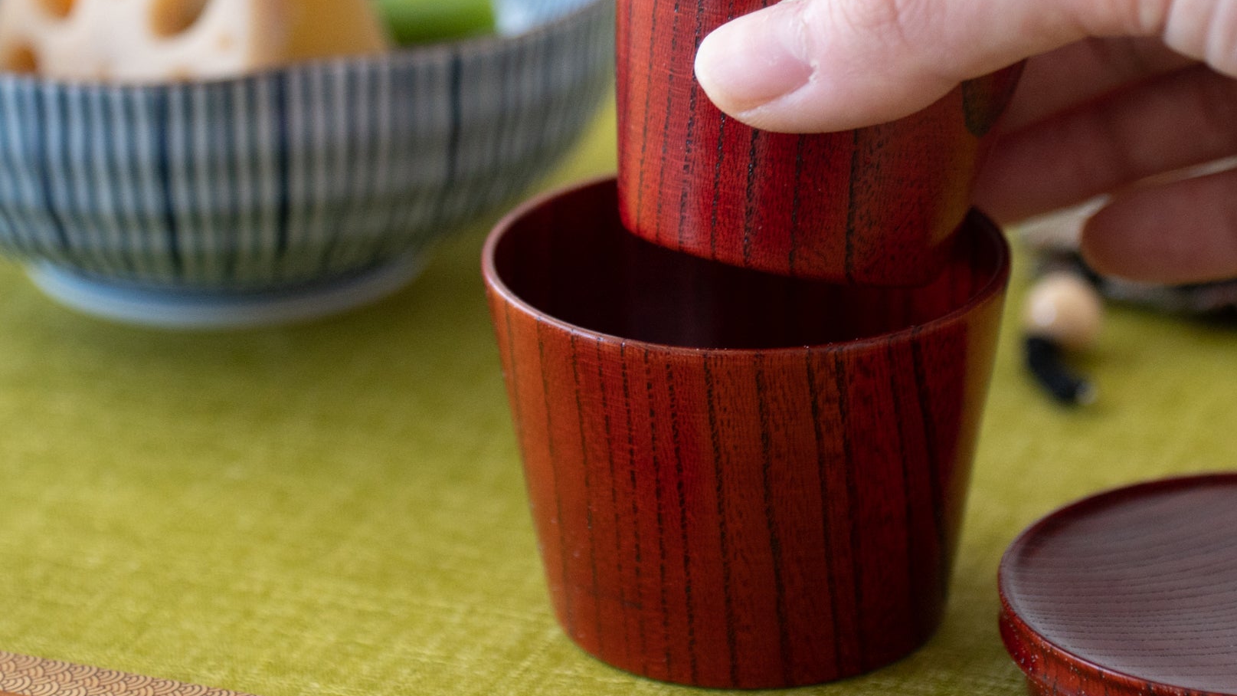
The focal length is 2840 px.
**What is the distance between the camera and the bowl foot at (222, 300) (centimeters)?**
45.4 cm

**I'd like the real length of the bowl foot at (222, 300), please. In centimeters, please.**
5.9 cm

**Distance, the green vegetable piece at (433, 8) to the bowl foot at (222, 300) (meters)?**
0.073 m

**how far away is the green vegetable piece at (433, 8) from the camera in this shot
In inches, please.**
19.6 in

